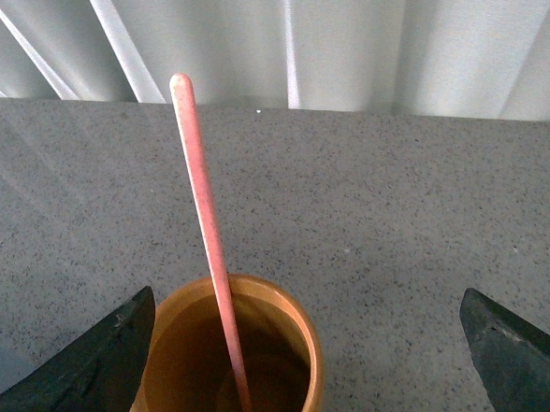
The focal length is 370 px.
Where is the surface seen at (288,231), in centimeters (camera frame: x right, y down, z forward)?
(1.2, 2.3, 33.6)

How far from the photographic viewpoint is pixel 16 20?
1.330ft

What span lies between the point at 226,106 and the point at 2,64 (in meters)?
0.313

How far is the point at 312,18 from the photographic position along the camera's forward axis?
339mm

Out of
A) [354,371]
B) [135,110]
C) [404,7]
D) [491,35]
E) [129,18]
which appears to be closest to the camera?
[354,371]

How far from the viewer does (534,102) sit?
1.199 ft

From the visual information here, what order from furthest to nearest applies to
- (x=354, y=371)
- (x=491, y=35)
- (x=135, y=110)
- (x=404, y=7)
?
(x=135, y=110), (x=404, y=7), (x=491, y=35), (x=354, y=371)

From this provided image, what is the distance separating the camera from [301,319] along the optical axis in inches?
6.10

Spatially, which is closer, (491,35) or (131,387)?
(131,387)

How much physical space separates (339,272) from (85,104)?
41.0cm

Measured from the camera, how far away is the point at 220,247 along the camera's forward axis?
0.512 feet

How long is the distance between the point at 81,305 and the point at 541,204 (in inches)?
16.00

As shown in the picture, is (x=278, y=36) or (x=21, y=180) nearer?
(x=278, y=36)

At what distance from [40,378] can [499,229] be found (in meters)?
0.336

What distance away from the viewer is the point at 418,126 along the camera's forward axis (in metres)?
0.391

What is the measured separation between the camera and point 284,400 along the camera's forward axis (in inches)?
9.76

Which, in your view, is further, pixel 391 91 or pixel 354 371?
pixel 391 91

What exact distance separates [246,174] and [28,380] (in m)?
0.325

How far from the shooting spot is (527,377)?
3.01 inches

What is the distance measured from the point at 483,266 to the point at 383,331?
9.7 cm

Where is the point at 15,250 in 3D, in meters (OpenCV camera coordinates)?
(-0.261, 0.045, 0.367)

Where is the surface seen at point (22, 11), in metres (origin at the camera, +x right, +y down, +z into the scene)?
(-0.272, -0.210, 0.398)

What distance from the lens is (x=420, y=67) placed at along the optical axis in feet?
1.247
